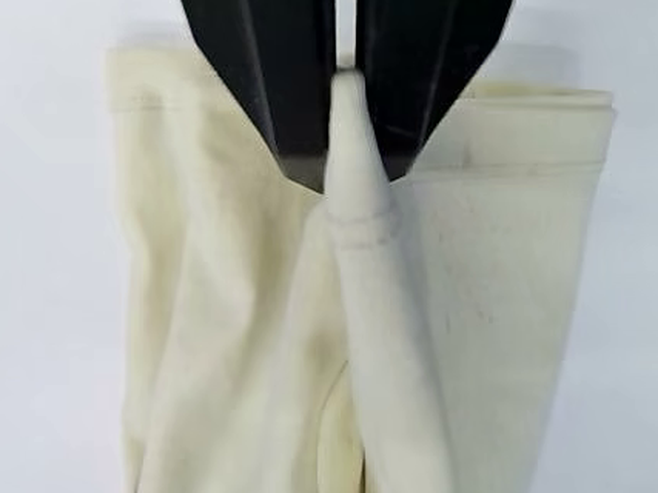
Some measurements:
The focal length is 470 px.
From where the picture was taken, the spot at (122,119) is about 156 mm away.
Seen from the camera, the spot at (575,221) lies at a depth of 168 mm.
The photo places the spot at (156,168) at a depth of 156 mm.
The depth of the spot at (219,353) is 163 mm.
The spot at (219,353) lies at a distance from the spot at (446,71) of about 131 mm.
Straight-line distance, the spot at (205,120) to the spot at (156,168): 26 mm.
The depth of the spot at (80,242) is 173 mm.
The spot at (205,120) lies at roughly 145 mm from the camera.
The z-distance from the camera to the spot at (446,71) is 59 mm.
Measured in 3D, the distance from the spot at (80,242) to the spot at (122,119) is 49 mm.
